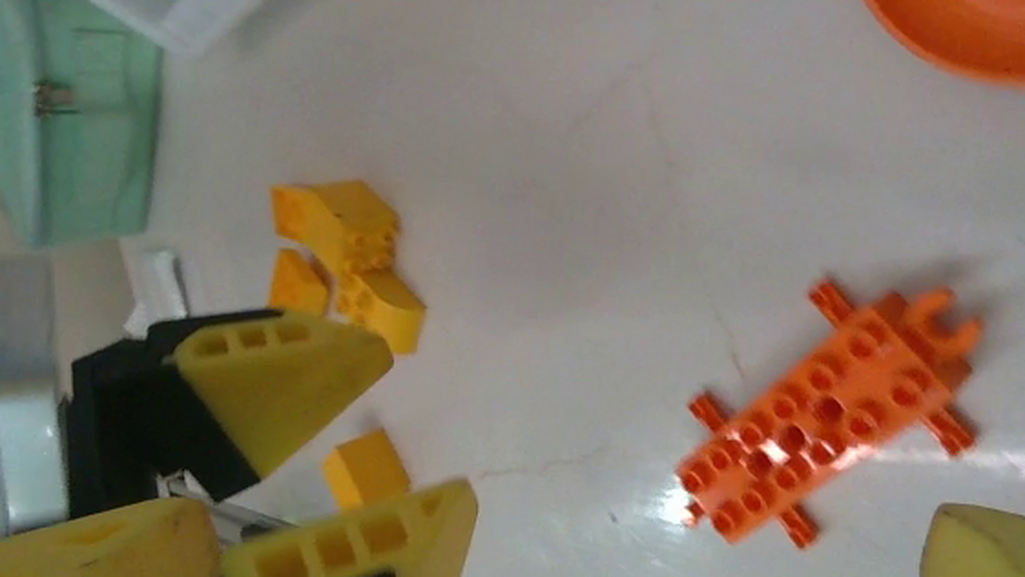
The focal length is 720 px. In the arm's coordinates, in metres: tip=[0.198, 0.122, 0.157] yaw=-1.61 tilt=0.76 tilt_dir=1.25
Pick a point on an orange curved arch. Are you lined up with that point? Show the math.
Orange curved arch: at (994, 0)
Spot straight below the gripper: (910, 307)
Gap right in the image: about 0.009 m
Gap up in the image: about 0.076 m
Image right, in the arm's axes = (cos(yaw), sin(yaw)) = (cos(-1.61), sin(-1.61)) = (-0.039, -0.999)
Image up, in the arm's axes = (-sin(yaw), cos(yaw)) = (0.999, -0.039)
Move = gap right * image right + gap up * image up = 0.009 * (-0.039, -0.999) + 0.076 * (0.999, -0.039) = (0.076, -0.012) m
New position = tip + move = (0.198, 0.122) + (0.076, -0.012) = (0.274, 0.110) m
Length of the move = sqrt(0.076^2 + (-0.012)^2) = 0.077 m
Lined up (within 0.02 m)? 0.077 >= 0.02, so no
